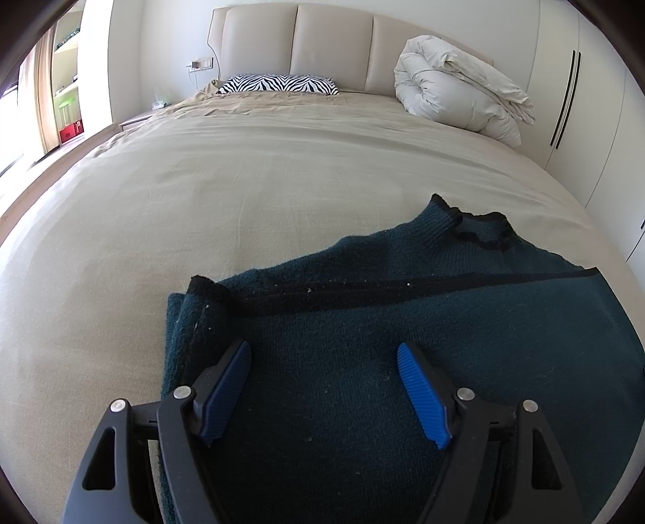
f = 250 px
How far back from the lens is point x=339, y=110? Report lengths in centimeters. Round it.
63
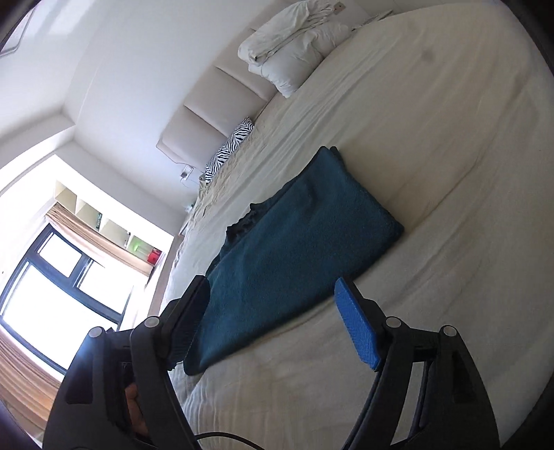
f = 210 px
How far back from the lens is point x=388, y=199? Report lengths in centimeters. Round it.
21
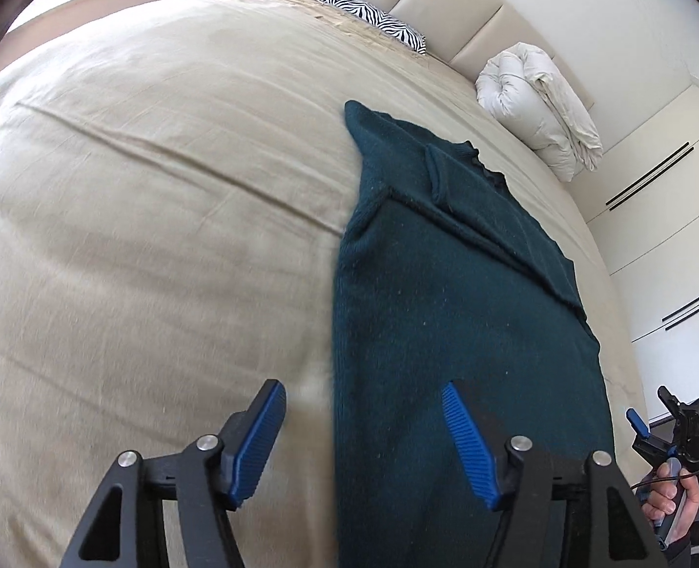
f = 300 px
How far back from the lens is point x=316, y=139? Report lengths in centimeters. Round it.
24
